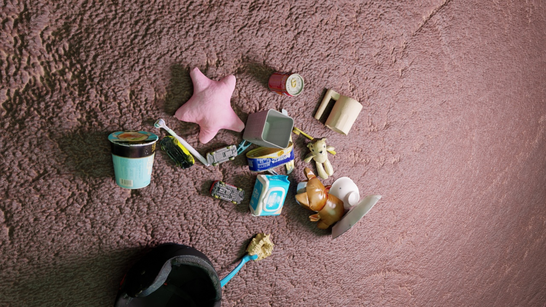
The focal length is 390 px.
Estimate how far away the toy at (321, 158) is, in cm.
124.1
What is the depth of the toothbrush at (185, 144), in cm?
102.8
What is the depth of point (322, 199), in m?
1.17
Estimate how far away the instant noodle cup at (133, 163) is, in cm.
93.6
